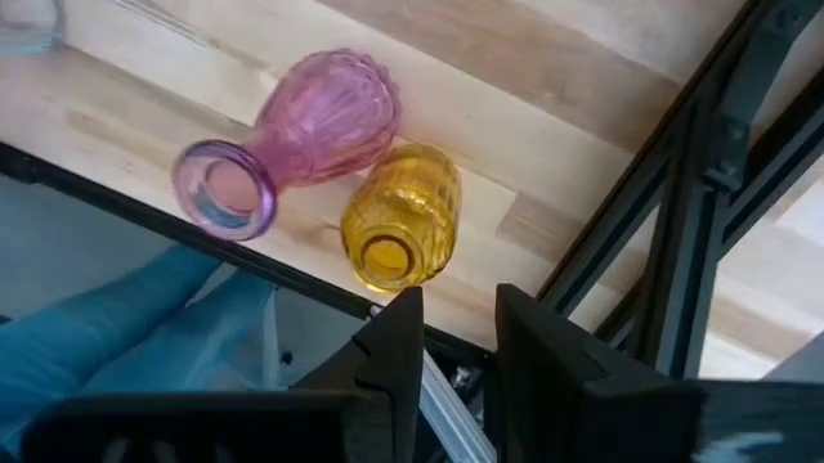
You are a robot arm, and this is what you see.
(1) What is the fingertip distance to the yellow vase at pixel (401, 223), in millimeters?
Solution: 92 millimeters
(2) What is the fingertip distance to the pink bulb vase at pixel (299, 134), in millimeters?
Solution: 108 millimeters
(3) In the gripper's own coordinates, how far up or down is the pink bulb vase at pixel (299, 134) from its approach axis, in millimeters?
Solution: 33 millimeters up
